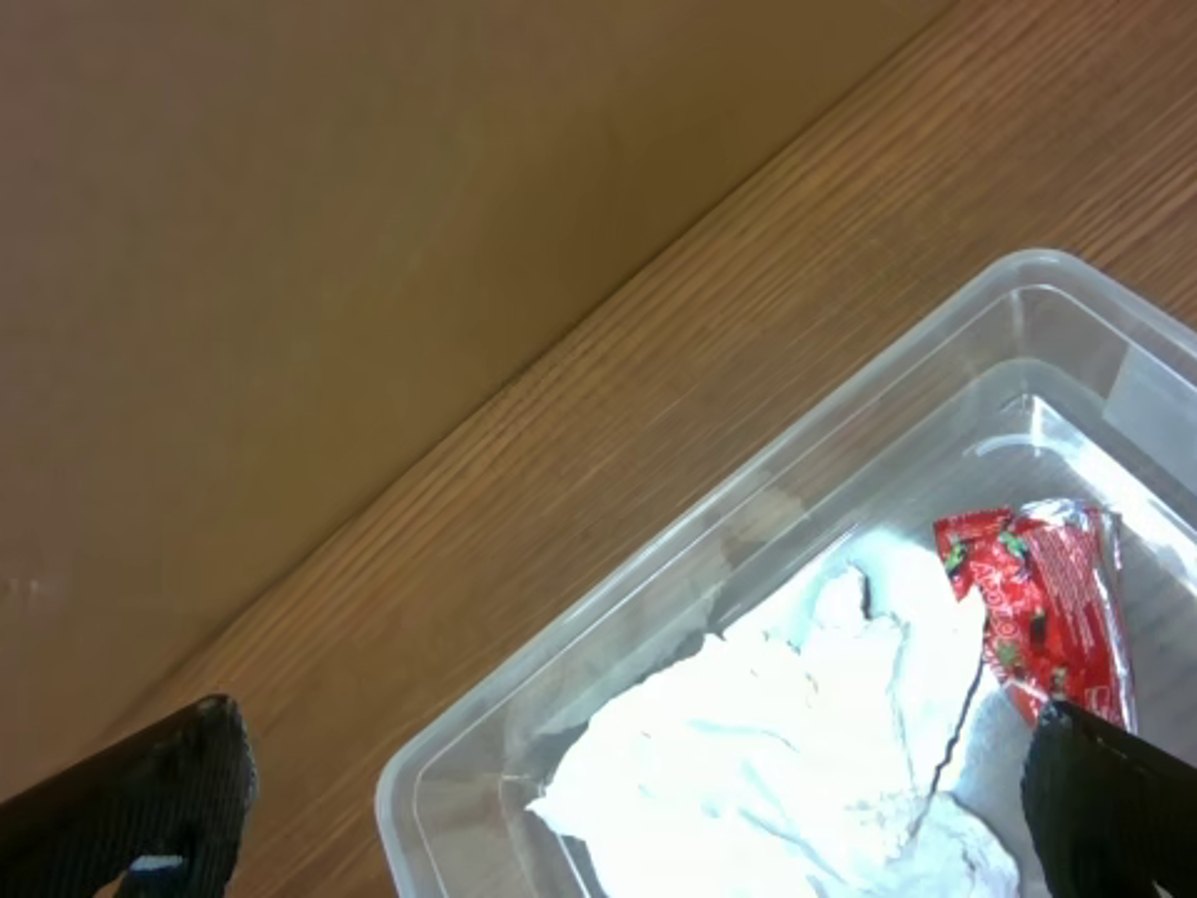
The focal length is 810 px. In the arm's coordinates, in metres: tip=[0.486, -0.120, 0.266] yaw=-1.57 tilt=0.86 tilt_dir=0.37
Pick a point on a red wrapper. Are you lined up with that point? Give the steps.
Red wrapper: pixel (1031, 552)
Spot straight below the gripper: (888, 748)
Gap right in the image ≈ 0.060 m
Gap up in the image ≈ 0.071 m
Image right, in the arm's axes = (cos(yaw), sin(yaw)) = (cos(-1.57), sin(-1.57)) = (0.001, -1.000)
Image up, in the arm's axes = (-sin(yaw), cos(yaw)) = (1.000, 0.001)
Move = gap right × image right + gap up × image up = 0.060 × (0.001, -1.000) + 0.071 × (1.000, 0.001) = (0.071, -0.060) m
New position = tip + move = (0.486, -0.120) + (0.071, -0.060) = (0.557, -0.180) m
Distance to move = √(0.071² + (-0.060)²) = 0.093 m
Lined up (within 0.02 m)? 0.093 ≥ 0.02, so no
